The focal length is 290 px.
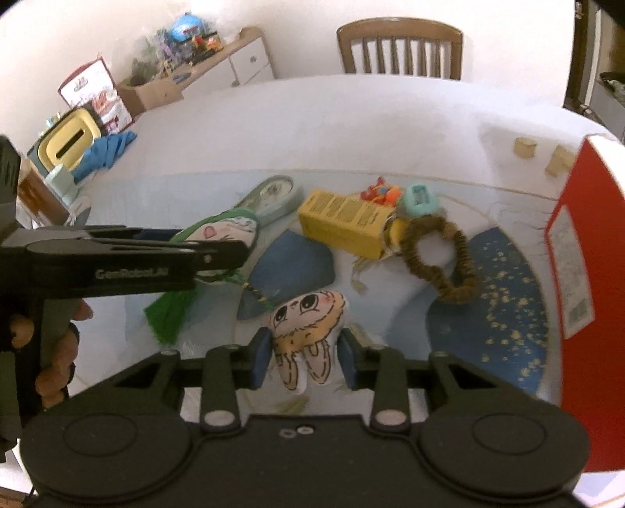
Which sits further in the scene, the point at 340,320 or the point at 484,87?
the point at 484,87

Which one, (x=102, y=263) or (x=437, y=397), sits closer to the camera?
(x=437, y=397)

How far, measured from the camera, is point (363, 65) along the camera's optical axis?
2.961 feet

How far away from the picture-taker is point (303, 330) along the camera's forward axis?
13.1cm

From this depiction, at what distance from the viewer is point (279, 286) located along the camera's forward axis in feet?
0.76

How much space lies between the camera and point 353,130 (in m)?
0.34

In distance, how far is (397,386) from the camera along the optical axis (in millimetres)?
71

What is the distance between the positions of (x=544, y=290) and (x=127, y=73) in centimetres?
111.8

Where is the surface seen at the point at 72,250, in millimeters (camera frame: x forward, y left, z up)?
(95, 100, 8)

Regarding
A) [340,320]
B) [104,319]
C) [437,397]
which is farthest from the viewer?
[104,319]

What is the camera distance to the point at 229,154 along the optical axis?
369mm

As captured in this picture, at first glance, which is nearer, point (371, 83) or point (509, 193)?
point (509, 193)

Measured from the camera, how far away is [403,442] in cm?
4.9

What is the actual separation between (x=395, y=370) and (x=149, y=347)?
22.5cm

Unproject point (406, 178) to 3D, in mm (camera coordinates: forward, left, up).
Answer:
(272, -100, 90)

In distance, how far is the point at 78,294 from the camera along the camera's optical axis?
0.316 feet

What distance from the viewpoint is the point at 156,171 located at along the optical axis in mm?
402

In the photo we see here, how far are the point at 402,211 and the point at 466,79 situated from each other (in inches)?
42.95

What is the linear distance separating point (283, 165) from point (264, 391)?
9.70 inches

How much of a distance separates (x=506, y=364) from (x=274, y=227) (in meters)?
0.23

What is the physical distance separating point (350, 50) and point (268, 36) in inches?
14.62

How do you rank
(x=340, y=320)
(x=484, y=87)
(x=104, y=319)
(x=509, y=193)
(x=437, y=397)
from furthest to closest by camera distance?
(x=484, y=87) > (x=104, y=319) > (x=509, y=193) > (x=340, y=320) > (x=437, y=397)

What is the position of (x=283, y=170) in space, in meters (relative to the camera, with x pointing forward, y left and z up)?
(0.318, 0.027, 0.111)
